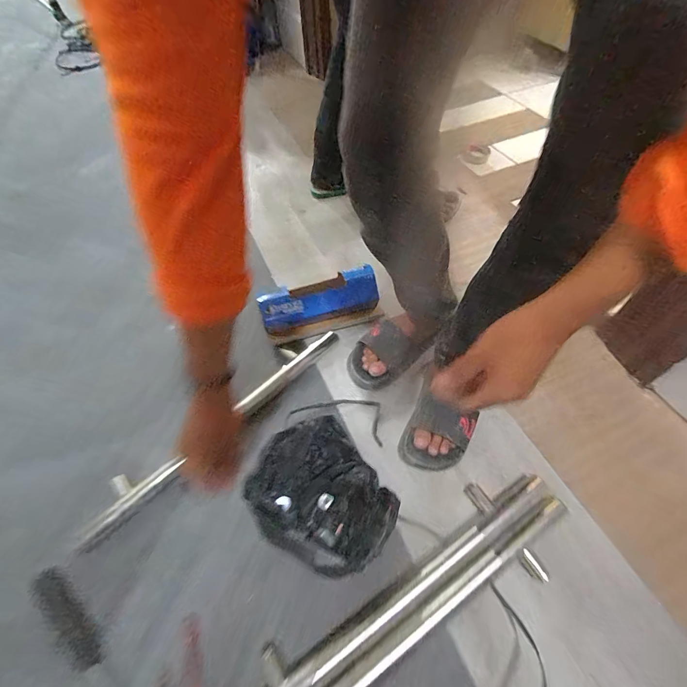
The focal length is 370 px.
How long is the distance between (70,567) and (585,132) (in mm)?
896

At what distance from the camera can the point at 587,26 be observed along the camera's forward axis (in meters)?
0.35

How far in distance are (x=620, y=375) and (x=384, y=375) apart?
1.634ft

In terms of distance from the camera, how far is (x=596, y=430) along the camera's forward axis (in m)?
0.72

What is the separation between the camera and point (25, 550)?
64.8 cm

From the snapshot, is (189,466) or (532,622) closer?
(532,622)

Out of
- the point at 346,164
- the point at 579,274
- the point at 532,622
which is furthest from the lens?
the point at 532,622

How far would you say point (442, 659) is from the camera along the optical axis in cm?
52.7

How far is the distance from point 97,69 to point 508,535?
2664 mm

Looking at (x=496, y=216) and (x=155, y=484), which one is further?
(x=496, y=216)

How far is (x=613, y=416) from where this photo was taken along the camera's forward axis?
72.6 cm

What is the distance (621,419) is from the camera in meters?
0.72

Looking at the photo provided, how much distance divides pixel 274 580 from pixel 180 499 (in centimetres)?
21.7

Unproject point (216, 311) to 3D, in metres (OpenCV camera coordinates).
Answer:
(-0.123, -0.031, 0.355)

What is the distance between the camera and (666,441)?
68.6 centimetres

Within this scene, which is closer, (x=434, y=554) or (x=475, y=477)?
(x=434, y=554)

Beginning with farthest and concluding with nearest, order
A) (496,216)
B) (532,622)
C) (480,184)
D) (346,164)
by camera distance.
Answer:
(480,184), (496,216), (532,622), (346,164)

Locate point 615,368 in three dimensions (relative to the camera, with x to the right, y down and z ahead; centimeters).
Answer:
(58.2, 5.2, 78.1)

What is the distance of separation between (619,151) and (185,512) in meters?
0.78

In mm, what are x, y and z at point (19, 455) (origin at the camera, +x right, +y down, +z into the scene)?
(-624, 215, 704)

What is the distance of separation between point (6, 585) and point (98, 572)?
198mm

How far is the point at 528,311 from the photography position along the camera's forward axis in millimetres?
331

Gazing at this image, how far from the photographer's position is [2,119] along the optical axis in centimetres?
161.8
